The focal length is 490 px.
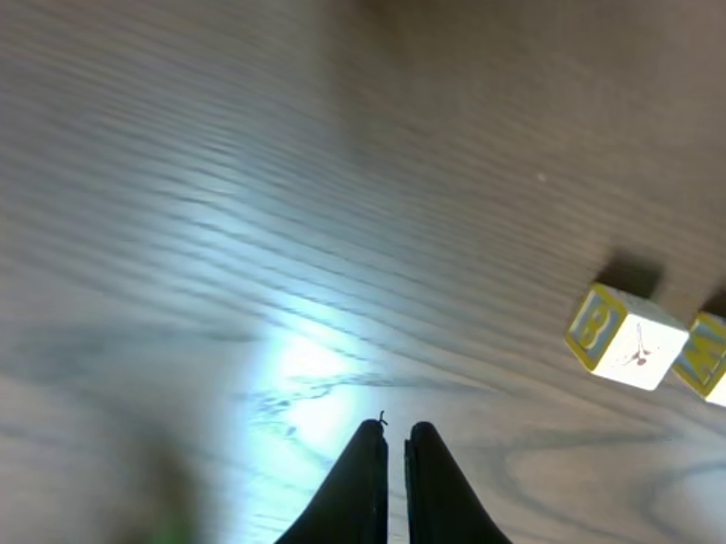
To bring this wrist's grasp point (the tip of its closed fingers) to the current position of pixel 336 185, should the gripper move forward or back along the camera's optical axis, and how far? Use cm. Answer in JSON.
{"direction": "forward", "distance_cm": 8.7}

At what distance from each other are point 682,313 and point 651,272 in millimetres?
30

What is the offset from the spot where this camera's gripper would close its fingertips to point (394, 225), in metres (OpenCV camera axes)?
(0.007, -0.052, 0.095)

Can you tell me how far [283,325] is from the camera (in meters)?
0.20

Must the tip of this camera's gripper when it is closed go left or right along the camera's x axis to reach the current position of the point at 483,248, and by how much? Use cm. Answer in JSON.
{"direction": "right", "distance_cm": 4.3}

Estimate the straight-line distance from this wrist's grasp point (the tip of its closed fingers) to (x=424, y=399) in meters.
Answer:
0.13

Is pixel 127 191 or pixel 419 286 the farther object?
pixel 419 286

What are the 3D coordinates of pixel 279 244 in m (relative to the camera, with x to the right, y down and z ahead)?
(-0.032, -0.011, 0.190)

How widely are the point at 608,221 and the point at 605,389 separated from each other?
0.09 m

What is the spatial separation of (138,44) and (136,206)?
5.4 cm

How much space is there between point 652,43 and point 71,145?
0.21 meters

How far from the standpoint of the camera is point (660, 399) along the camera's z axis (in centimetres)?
23.3

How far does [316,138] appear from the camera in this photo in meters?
0.17

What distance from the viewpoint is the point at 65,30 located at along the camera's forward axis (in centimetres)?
15.9

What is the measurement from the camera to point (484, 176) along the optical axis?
184mm

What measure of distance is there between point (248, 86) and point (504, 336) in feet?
0.47

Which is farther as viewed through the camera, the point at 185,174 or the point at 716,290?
the point at 716,290

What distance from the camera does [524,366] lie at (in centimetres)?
22.0

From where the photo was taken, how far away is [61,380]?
0.21m

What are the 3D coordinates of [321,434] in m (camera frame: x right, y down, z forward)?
(-0.019, 0.075, 0.227)

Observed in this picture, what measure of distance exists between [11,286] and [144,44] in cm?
10.3

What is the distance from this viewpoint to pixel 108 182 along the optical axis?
6.98 inches

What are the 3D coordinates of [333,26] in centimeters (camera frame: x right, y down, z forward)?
(-0.9, -8.1, 16.2)

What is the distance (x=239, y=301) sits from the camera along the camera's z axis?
0.20 metres

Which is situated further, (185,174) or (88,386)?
(88,386)

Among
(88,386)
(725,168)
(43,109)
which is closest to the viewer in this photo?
(43,109)

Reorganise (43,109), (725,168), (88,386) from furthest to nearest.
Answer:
(88,386), (725,168), (43,109)
